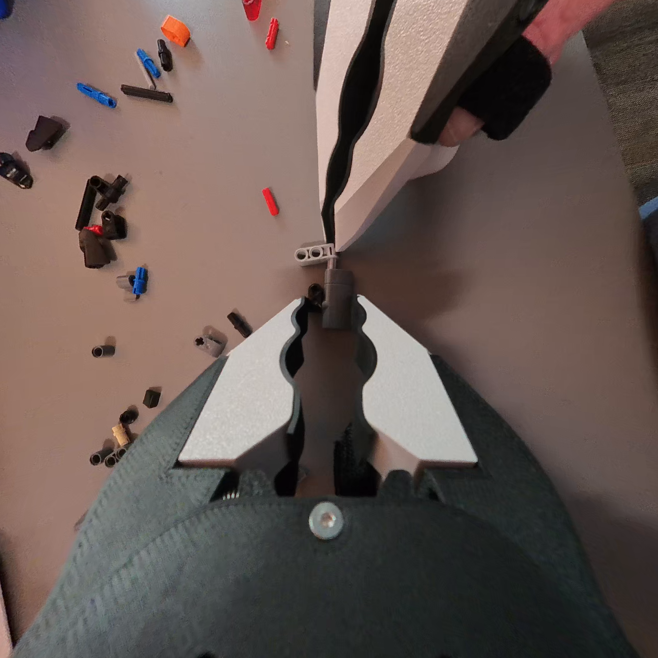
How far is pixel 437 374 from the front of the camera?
3.38 inches

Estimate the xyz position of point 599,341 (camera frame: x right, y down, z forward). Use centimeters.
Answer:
(14.0, 0.6, 14.2)

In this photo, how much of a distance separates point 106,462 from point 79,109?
8.40 inches

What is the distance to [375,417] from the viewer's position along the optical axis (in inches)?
2.85

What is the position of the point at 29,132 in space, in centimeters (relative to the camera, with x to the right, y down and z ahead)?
(-17.8, -11.7, 16.5)

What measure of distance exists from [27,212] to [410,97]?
22.8 centimetres

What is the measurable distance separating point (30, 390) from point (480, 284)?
26.9 cm

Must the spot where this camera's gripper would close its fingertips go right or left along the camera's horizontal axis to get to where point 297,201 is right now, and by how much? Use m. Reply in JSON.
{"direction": "left", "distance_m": 0.018}

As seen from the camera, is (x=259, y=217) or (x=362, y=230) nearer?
(x=362, y=230)

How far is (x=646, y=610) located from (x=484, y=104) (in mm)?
242

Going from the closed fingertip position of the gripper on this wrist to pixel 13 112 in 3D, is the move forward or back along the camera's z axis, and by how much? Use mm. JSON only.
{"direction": "forward", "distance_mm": 23}

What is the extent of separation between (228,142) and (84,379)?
16.5cm

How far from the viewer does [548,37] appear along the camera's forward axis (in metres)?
0.089

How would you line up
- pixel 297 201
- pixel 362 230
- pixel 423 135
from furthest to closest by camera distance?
pixel 297 201
pixel 362 230
pixel 423 135

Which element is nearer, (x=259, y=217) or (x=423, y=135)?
(x=423, y=135)

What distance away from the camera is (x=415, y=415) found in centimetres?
7.3

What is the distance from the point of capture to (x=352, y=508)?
0.167 feet

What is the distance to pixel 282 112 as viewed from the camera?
16.1cm

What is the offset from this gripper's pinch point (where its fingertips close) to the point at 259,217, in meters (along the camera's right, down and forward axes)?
(-0.040, -0.049, 0.008)

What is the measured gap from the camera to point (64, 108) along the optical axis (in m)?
0.172

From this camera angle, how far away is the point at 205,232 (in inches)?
6.38

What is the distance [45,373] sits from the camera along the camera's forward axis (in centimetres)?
16.6

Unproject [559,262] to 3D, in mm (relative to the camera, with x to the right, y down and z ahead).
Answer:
(121, -35, 146)

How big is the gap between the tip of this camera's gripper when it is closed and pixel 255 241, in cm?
5.6

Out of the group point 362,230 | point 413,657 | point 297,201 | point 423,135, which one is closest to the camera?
point 413,657

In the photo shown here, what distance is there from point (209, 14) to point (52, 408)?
0.836ft

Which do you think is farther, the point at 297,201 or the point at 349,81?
the point at 297,201
